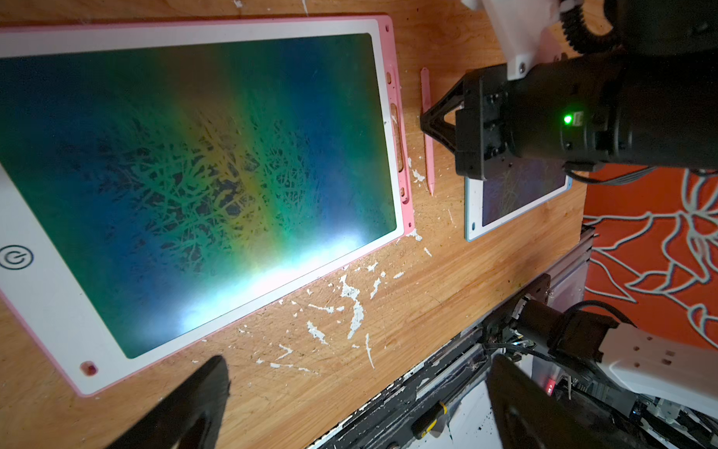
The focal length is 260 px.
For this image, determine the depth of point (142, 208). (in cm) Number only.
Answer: 16.1
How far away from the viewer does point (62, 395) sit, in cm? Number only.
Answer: 16.3
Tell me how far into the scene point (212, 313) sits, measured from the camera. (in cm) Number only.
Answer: 19.7
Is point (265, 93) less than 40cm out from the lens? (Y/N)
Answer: Y
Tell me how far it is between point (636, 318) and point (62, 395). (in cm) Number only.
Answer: 91.2
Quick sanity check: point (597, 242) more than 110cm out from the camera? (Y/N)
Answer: N
